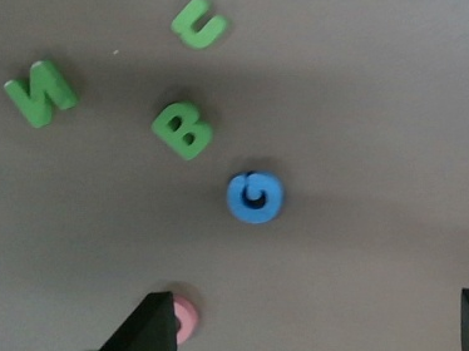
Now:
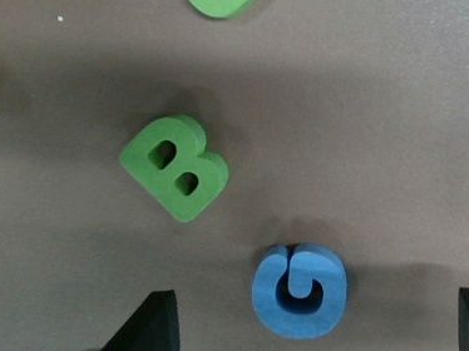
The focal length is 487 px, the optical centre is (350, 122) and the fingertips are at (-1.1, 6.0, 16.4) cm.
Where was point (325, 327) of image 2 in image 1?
[268, 216]
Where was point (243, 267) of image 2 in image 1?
[223, 184]
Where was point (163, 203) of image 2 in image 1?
[176, 150]
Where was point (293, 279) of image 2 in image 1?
[249, 189]
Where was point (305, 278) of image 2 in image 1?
[256, 189]
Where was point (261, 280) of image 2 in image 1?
[231, 190]
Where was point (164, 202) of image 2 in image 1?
[176, 149]
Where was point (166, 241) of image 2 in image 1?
[179, 171]
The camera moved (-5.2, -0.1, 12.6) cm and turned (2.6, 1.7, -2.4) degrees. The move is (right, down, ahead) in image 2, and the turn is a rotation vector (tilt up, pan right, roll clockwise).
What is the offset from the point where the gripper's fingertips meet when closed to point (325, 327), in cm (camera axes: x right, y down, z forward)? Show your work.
Match in image 1: (268, 216)
Lens distortion: small
With the camera's turn undone = (268, 216) rotated by (-2.6, -1.7, 2.4) degrees = (248, 236)
Parallax in y = 236 - 327 = -91 px
Pixels from centre = 236 - 122 = 114 px
Depth = (focal length * move down - pixels from centre * move ahead) / parallax = (487 * (-0.1) - 114 * 12.6) / (-91) = (-48.7 - 1436.4) / (-91) = -1485.1 / (-91) = 16.3 cm
Right of the camera = (x - centre x) * depth / focal length = (325 - 350) * 16.3 / 487 = -0.8 cm
Down from the camera = (y - centre y) * depth / focal length = (327 - 122) * 16.3 / 487 = 6.9 cm
Offset = (right, down, depth) - fingertips = (-0.8, 6.9, 16.3) - (-1.1, 6.0, 16.4) = (0.3, 0.9, -0.1) cm
Between the fingers? yes
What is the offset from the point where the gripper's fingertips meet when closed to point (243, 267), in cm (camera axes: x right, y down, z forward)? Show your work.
Match in image 1: (223, 184)
Lens distortion: small
With the camera's turn undone = (223, 184) rotated by (-2.6, -1.7, 2.4) degrees = (204, 201)
Parallax in y = 201 - 267 = -66 px
Pixels from centre = 201 - 122 = 79 px
Depth = (focal length * move down - pixels from centre * move ahead) / parallax = (487 * (-0.1) - 79 * 12.6) / (-66) = (-48.7 - 995.4) / (-66) = -1044.1 / (-66) = 15.8 cm
Right of the camera = (x - centre x) * depth / focal length = (243 - 350) * 15.8 / 487 = -3.5 cm
Down from the camera = (y - centre y) * depth / focal length = (267 - 122) * 15.8 / 487 = 4.7 cm
Offset = (right, down, depth) - fingertips = (-3.5, 4.7, 15.8) - (-1.1, 6.0, 16.4) = (-2.4, -1.3, -0.6) cm
Between the fingers? maybe
